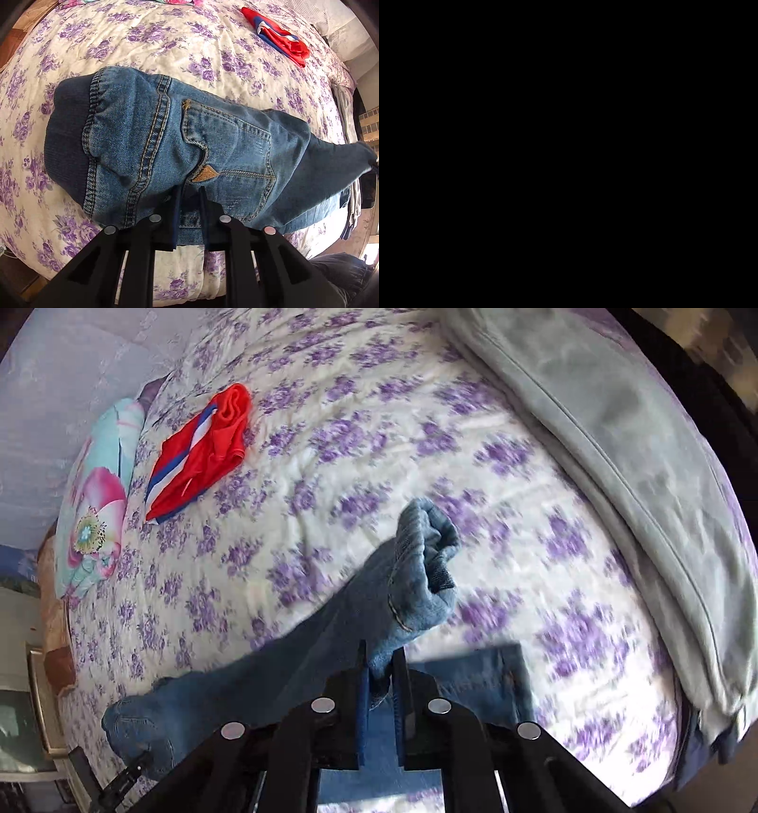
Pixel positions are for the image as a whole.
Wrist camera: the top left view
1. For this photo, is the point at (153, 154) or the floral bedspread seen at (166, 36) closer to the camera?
The point at (153, 154)
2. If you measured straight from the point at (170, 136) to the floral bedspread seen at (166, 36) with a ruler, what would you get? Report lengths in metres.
0.18 metres
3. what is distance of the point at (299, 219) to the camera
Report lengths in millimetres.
157 millimetres
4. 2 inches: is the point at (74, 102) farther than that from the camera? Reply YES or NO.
YES
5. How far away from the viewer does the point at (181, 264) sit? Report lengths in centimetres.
12 centimetres
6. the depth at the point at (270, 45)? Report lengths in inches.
10 inches
